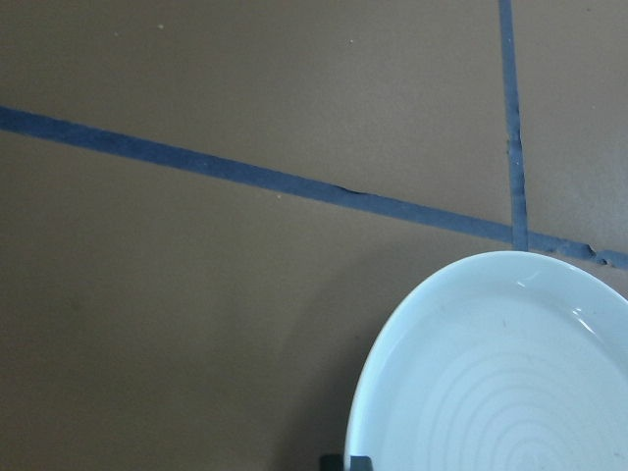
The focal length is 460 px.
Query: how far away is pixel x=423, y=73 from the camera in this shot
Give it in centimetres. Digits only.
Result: 25.1
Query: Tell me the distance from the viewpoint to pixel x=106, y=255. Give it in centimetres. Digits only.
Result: 17.2
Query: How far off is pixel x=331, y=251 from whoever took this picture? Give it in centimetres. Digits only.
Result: 20.3
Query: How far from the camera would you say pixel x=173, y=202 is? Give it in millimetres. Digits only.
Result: 186
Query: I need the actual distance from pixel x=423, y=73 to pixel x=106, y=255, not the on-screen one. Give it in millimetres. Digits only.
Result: 186
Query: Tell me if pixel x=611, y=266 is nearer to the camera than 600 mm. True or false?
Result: True
